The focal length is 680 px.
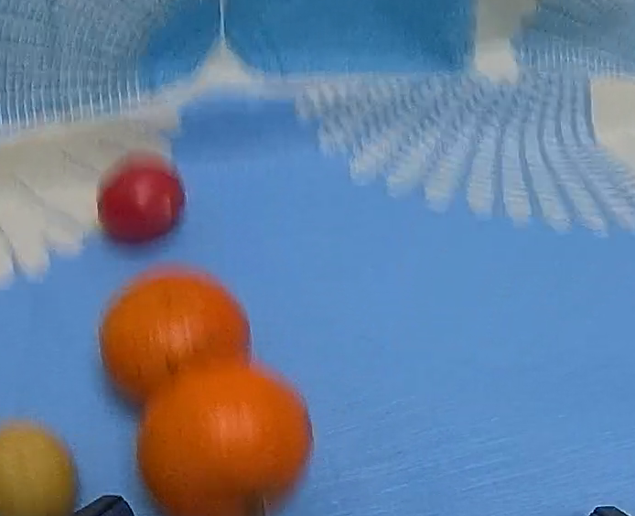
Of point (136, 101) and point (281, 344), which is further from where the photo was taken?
point (136, 101)

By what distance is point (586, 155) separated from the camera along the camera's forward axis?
0.28 meters

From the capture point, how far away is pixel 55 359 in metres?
0.19

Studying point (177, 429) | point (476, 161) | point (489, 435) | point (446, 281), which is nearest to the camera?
point (177, 429)

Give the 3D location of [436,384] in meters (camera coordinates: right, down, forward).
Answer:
(0.031, 0.033, 0.176)

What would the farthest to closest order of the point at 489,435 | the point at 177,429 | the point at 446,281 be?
the point at 446,281 → the point at 489,435 → the point at 177,429

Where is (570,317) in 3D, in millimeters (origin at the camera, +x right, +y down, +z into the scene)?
(76, 17, 198)

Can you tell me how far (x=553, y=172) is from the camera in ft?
0.88

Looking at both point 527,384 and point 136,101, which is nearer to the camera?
point 527,384

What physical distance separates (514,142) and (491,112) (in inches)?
1.05

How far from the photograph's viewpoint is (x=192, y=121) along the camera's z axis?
271 mm

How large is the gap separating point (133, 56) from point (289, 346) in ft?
0.64

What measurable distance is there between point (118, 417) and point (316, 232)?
0.10m

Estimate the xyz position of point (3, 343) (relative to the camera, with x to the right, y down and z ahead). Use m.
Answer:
(-0.096, 0.023, 0.192)

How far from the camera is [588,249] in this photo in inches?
8.88

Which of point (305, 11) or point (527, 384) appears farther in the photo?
point (305, 11)

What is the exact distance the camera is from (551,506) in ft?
0.47

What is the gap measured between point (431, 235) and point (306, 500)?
0.370ft

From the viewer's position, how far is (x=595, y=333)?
19.1cm

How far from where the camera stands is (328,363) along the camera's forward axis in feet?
0.60

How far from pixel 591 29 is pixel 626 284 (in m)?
0.21

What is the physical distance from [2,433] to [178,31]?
229mm

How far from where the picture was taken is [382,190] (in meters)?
0.26
